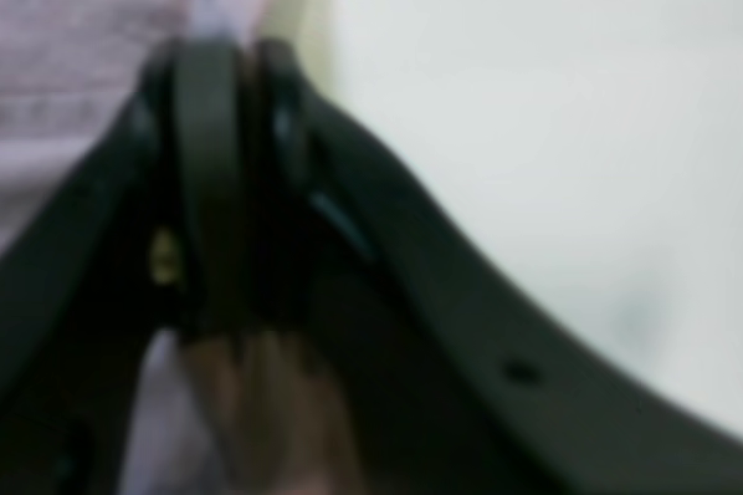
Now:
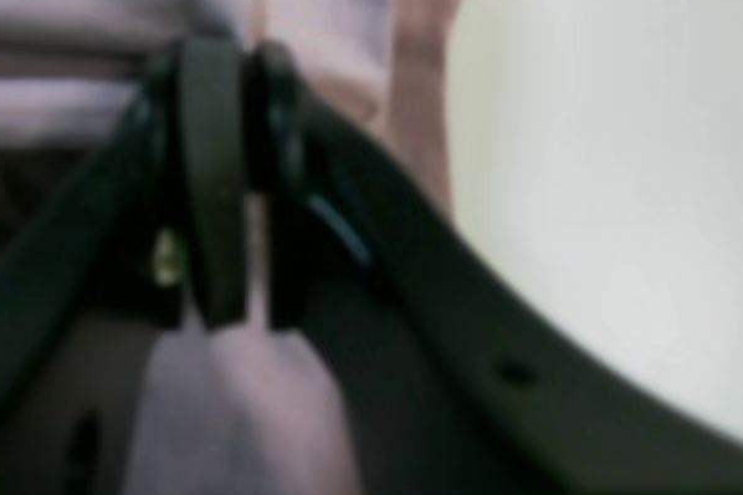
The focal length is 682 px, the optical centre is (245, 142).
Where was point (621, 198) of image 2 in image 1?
out of view
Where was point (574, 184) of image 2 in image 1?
out of view
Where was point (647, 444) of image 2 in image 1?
on the gripper
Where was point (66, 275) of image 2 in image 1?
on the gripper
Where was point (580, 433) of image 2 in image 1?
on the gripper
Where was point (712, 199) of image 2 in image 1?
out of view
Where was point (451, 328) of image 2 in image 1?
on the gripper
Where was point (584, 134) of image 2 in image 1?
out of view
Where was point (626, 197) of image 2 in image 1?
out of view
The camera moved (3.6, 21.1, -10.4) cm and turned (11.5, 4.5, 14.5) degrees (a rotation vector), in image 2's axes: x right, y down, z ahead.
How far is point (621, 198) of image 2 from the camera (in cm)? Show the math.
Match in image 1: out of view, so can't triangulate
Depth by eye ≈ 15.3 cm
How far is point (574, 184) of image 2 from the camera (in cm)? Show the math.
Match in image 1: out of view, so can't triangulate
Depth by eye ≈ 15.4 cm
